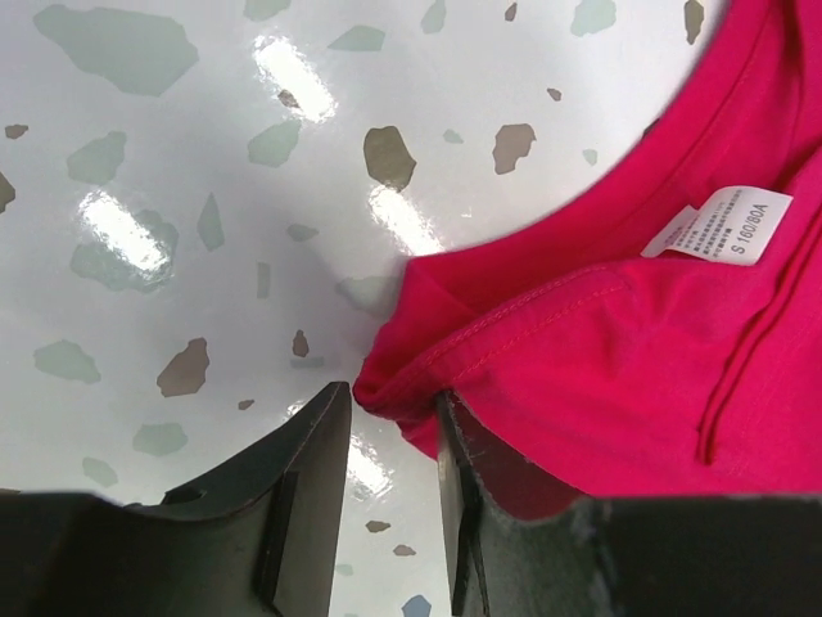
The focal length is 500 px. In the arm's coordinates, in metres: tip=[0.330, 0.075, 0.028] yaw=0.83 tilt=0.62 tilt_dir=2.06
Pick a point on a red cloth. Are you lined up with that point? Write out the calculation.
Red cloth: at (617, 361)
Spot straight below the gripper: (387, 385)
Error right in the image ≈ 0.083 m
Error up in the image ≈ -0.001 m
Image right, in the arm's axes = (cos(yaw), sin(yaw)) = (cos(0.83), sin(0.83)) = (0.675, 0.738)
Image up, in the arm's axes = (-sin(yaw), cos(yaw)) = (-0.738, 0.675)
Move = error right × image right + error up × image up = 0.083 × (0.675, 0.738) + (-0.001) × (-0.738, 0.675) = (0.057, 0.061) m
New position = tip + move = (0.330, 0.075) + (0.057, 0.061) = (0.387, 0.136) m
Distance to move = √(0.057² + 0.061²) = 0.083 m
Lined up (within 0.02 m)? 0.083 ≥ 0.02, so no
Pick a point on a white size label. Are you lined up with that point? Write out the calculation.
White size label: at (719, 223)
Spot straight below the gripper: (387, 385)
Error right in the image ≈ 0.106 m
Error up in the image ≈ 0.049 m
Image right, in the arm's axes = (cos(yaw), sin(yaw)) = (cos(0.83), sin(0.83)) = (0.675, 0.738)
Image up, in the arm's axes = (-sin(yaw), cos(yaw)) = (-0.738, 0.675)
Move = error right × image right + error up × image up = 0.106 × (0.675, 0.738) + 0.049 × (-0.738, 0.675) = (0.035, 0.111) m
New position = tip + move = (0.330, 0.075) + (0.035, 0.111) = (0.365, 0.186) m
Distance to move = √(0.035² + 0.111²) = 0.116 m
Lined up (within 0.02 m)? 0.116 ≥ 0.02, so no
